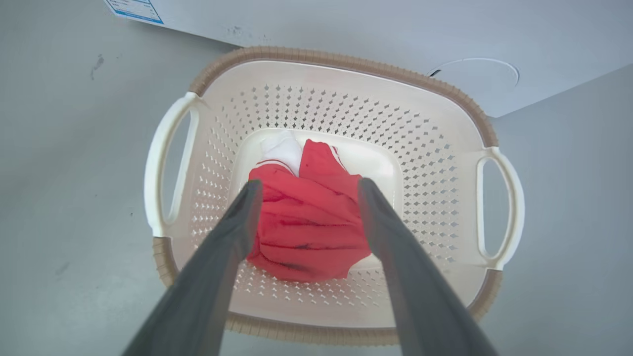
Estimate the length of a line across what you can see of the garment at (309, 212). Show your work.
Actual size ≈ 17.9 cm
Opposite edges: (308, 282), (311, 140)
Size in pixels = sqrt((311 - 308)^2 + (282 - 140)^2) = 142 px
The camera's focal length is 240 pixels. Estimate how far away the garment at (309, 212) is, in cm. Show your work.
Distance = focal length * actual size / size in pixels = 240 * 17.9 / 142 = 30.3 cm
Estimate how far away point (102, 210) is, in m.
0.327
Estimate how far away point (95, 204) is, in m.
0.327
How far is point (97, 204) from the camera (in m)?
0.328
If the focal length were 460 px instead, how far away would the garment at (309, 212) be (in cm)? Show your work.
Distance = focal length * actual size / size in pixels = 460 * 17.9 / 142 = 58.0 cm
